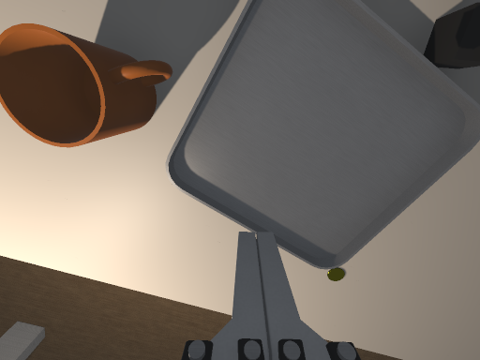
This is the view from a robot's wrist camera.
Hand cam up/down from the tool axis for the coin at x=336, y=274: Down
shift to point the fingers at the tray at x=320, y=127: 8cm to the right and 4cm up
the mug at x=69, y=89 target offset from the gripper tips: 17cm to the left, 8cm up and 13cm forward
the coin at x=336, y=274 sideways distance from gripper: 13cm to the right
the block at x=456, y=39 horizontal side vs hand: Right
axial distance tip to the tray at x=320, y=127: 14cm
